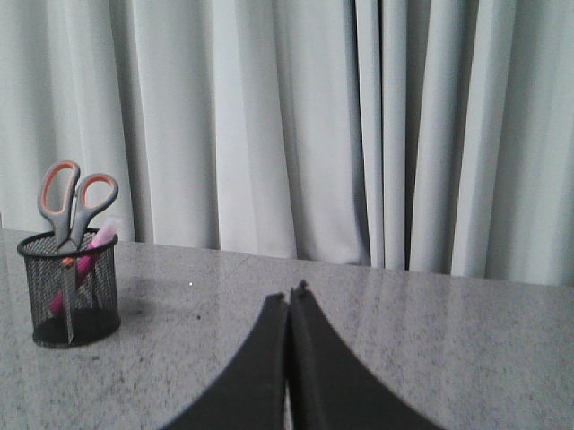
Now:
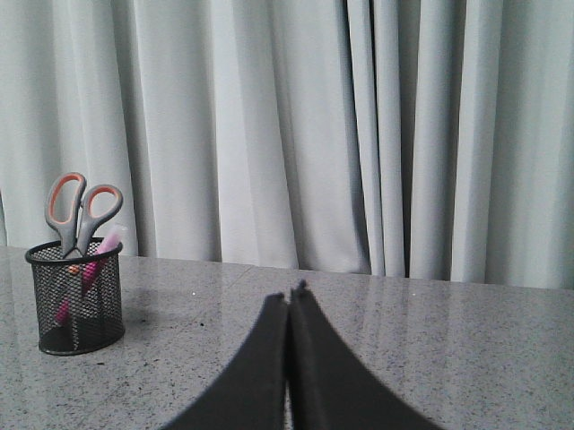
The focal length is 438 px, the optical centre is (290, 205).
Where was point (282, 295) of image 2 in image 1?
on the gripper
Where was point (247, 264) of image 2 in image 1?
[245, 253]
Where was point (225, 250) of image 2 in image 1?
[223, 237]
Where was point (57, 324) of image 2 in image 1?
[52, 315]
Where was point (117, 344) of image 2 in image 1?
[113, 337]
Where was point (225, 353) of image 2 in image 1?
[222, 348]
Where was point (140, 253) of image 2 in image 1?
[137, 239]
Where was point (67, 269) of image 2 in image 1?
[61, 262]
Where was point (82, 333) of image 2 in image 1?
[76, 325]
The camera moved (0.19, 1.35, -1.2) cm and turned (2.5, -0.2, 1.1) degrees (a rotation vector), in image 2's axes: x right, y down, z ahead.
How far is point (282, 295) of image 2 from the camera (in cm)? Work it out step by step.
Same point in image 1: it moves with the camera, so can't triangulate
Depth by eye ≈ 11.0 cm
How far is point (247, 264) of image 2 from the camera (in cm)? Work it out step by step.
Same point in image 1: (245, 253)
Lens distortion: small
Without the rotation = (245, 253) rotated by (-2.5, 0.2, -1.1) degrees = (247, 273)
Parallax in y = 273 - 264 = 9 px, too small to triangulate
Depth by eye ≈ 70.9 cm
